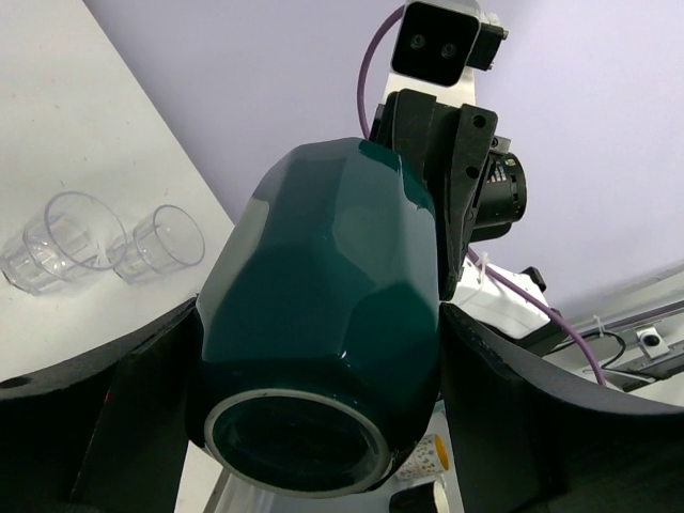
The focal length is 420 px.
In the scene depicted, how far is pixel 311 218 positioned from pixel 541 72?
0.710 meters

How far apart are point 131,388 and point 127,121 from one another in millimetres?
682

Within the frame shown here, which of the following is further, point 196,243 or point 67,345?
point 196,243

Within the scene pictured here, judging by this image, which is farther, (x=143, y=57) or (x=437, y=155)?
(x=143, y=57)

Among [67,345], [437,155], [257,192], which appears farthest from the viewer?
[67,345]

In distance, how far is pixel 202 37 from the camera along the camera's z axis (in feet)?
2.373

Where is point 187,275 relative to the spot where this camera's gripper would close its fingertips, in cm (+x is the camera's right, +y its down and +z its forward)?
(-22.7, 0.7, 48.6)

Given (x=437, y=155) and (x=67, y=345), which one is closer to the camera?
(x=437, y=155)

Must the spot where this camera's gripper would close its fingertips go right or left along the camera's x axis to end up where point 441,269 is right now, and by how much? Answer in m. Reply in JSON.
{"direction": "right", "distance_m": 0.047}

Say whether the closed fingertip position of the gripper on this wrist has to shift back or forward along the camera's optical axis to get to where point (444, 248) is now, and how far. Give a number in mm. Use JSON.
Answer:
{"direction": "forward", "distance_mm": 23}

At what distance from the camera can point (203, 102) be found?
2.530ft

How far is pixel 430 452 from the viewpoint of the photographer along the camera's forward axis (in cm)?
95.6

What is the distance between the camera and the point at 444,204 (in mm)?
192

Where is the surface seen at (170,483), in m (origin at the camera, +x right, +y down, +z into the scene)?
(-0.046, 0.060, 0.111)

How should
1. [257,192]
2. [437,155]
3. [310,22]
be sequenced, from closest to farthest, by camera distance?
[257,192] → [437,155] → [310,22]

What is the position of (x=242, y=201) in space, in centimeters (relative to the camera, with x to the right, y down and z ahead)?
(-19.9, -11.7, 84.7)

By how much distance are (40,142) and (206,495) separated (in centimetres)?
47.0

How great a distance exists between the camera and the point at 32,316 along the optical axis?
0.407 metres

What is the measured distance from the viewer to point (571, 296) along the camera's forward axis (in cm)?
83.5

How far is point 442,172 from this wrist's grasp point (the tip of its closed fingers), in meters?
0.106

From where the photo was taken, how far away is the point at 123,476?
0.087 meters

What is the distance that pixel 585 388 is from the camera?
76mm

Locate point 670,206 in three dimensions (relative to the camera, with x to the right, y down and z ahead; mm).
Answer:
(585, -93, 733)

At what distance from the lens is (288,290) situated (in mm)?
100

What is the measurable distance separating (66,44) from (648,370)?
43.16 inches

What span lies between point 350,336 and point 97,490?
0.056m

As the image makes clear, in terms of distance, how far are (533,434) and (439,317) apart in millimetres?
67
